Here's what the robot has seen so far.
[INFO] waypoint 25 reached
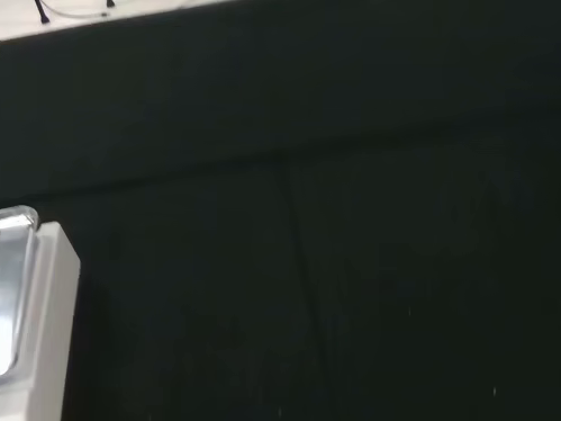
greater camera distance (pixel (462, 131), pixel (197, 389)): pixel (462, 131)
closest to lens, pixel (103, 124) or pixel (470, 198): pixel (470, 198)
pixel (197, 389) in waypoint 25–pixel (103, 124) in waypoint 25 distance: 0.367 meters
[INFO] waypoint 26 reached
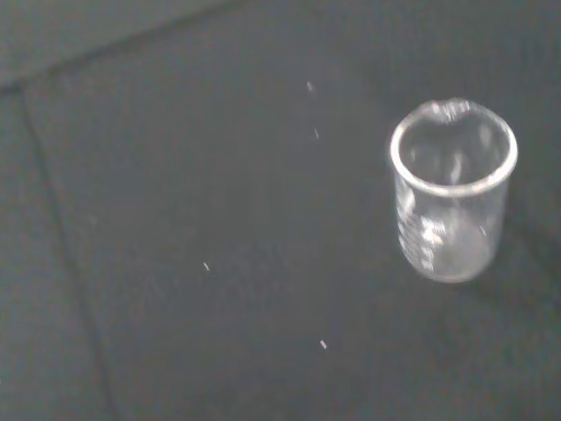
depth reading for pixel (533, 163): 0.392 meters
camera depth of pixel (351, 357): 0.337 meters
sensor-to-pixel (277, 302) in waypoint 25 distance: 0.539 meters
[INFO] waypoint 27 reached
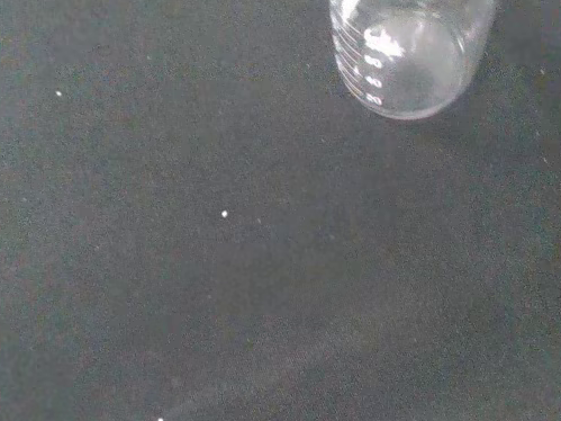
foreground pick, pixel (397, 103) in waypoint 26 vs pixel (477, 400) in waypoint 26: pixel (477, 400) in waypoint 26
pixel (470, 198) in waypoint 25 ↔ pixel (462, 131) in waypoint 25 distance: 0.097 meters
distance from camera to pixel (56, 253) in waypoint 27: 0.253 meters
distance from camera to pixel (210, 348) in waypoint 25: 0.515 meters
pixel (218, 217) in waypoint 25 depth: 0.619 meters
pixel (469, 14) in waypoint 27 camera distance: 0.208 meters
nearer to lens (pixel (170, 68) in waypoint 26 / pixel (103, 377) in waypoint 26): pixel (103, 377) in waypoint 26
